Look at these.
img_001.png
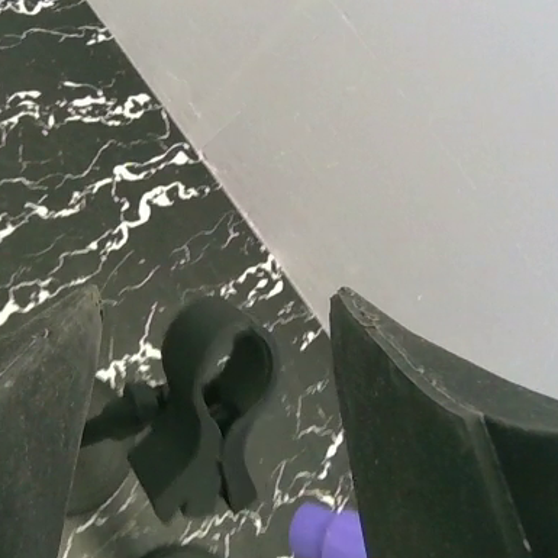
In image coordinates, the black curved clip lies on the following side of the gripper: left.
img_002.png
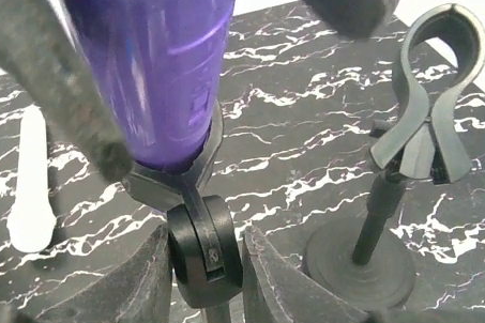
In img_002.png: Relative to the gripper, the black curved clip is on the right.
